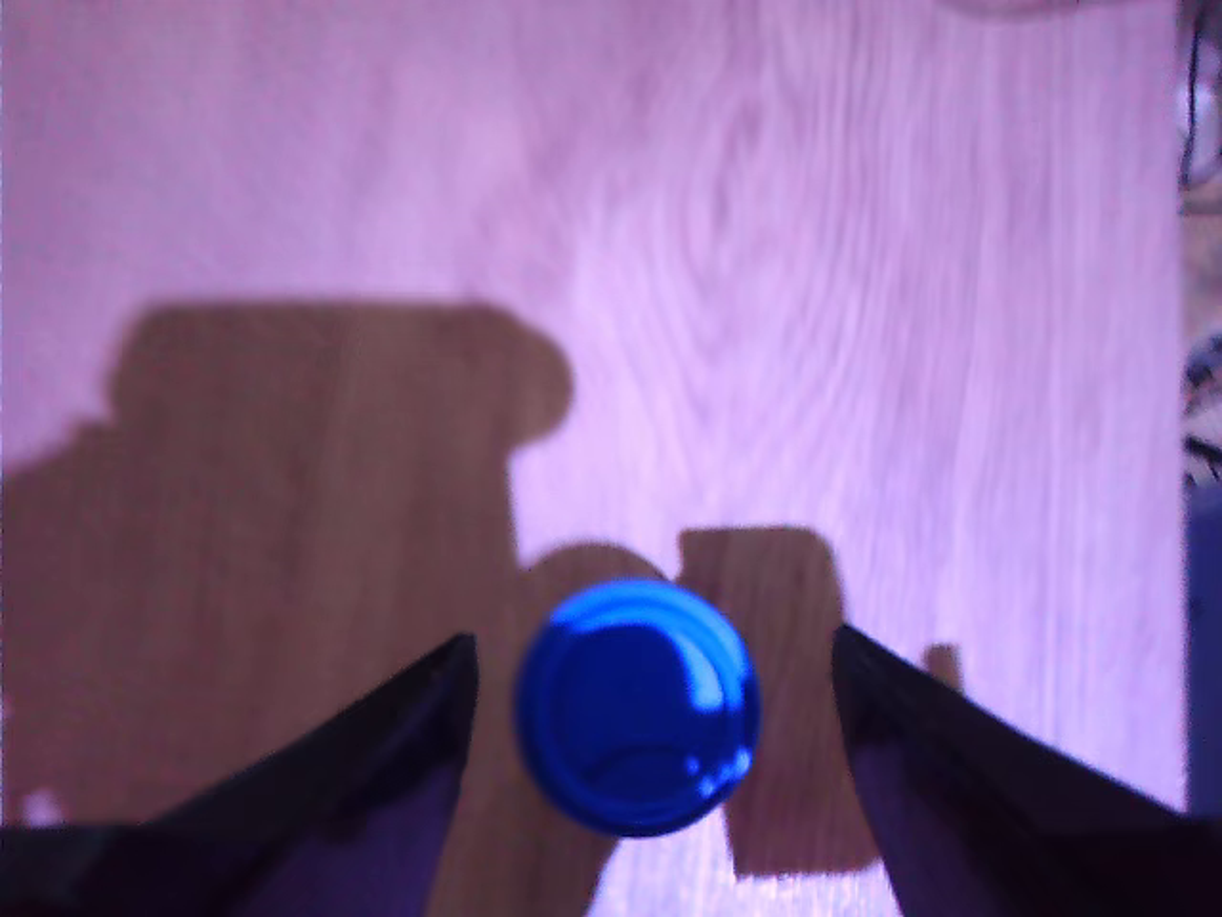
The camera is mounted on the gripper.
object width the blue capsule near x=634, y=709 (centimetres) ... 4
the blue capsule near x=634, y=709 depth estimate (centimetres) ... 13
